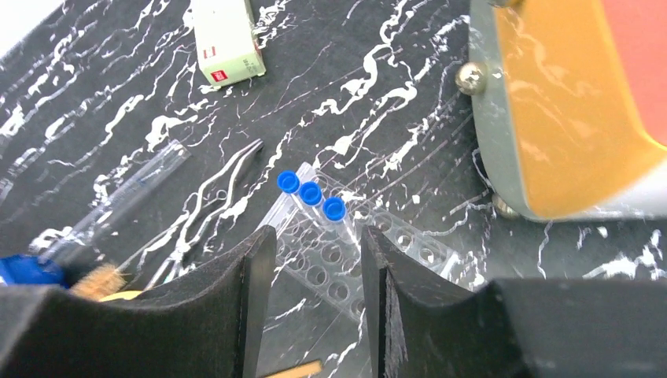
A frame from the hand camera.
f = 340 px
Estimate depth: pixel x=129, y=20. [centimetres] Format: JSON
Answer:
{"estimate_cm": 39.9}
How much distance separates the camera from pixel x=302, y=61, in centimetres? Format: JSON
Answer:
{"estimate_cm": 34.0}
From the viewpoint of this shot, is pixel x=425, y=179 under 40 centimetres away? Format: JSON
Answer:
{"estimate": true}
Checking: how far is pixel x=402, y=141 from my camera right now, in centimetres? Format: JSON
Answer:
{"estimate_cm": 29.5}
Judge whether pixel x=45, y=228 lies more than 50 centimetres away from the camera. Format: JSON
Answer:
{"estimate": false}
